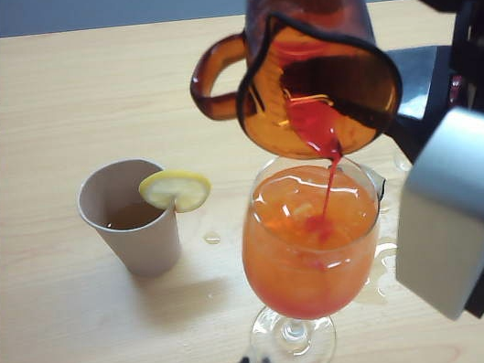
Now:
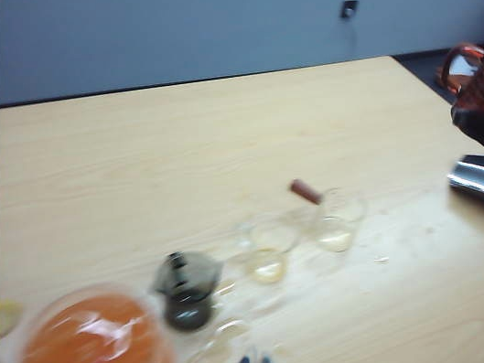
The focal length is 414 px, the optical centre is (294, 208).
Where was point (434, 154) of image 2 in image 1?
out of view
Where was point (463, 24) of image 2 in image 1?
out of view
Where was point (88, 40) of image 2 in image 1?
out of view
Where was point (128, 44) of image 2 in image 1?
out of view
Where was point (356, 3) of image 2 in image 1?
out of view
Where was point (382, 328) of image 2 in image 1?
out of view
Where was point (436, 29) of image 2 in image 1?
out of view
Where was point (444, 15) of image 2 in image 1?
out of view
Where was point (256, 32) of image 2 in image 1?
out of view
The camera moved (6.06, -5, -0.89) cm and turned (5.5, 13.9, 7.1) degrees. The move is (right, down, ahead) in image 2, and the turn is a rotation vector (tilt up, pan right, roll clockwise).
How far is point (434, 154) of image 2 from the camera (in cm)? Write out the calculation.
Match in image 1: out of view, so can't triangulate
Depth ≈ 72.1 cm
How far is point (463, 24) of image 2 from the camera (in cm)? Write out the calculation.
Match in image 1: out of view, so can't triangulate
Depth ≈ 281.8 cm
